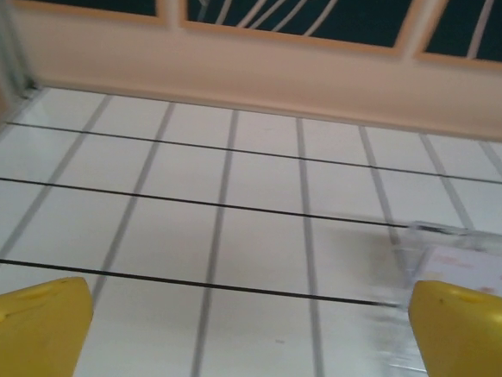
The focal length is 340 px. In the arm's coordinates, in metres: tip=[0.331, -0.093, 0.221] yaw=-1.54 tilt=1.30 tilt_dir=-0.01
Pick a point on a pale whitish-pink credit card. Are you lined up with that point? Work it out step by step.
Pale whitish-pink credit card: at (480, 271)
Going straight down, the gripper lands: below the image
Gap right in the image ≈ 0.199 m
Gap up in the image ≈ 0.099 m
Image right, in the arm's axes = (cos(yaw), sin(yaw)) = (cos(-1.54), sin(-1.54)) = (0.031, -1.000)
Image up, in the arm's axes = (-sin(yaw), cos(yaw)) = (1.000, 0.031)
Move = gap right × image right + gap up × image up = 0.199 × (0.031, -1.000) + 0.099 × (1.000, 0.031) = (0.105, -0.196) m
New position = tip + move = (0.331, -0.093) + (0.105, -0.196) = (0.436, -0.289) m
Distance to move = √(0.105² + (-0.196)²) = 0.222 m
Lined up (within 0.02 m)? 0.222 ≥ 0.02, so no
